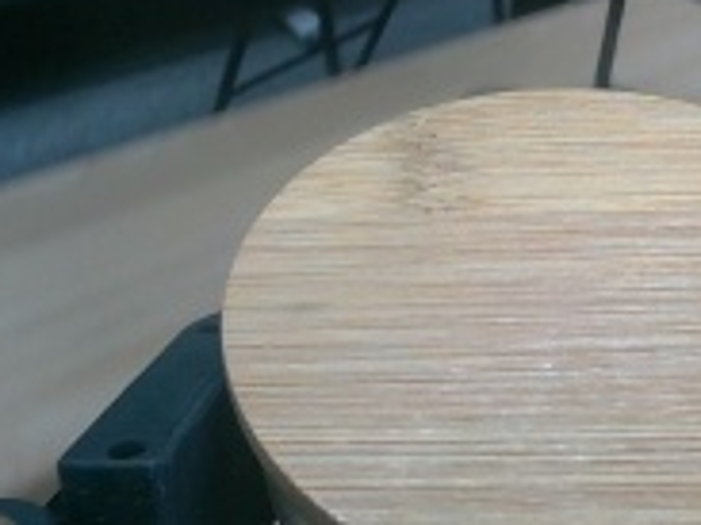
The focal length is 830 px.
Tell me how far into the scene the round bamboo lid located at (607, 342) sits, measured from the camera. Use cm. Approximately 7.1 centimetres.
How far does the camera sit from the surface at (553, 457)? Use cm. Approximately 6.3 centimetres.
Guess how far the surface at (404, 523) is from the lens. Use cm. Approximately 6.0 centimetres.
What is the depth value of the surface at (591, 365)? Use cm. Approximately 6.9 centimetres.
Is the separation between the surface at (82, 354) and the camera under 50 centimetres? Yes.
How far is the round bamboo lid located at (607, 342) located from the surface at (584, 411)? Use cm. Approximately 0.8 centimetres.
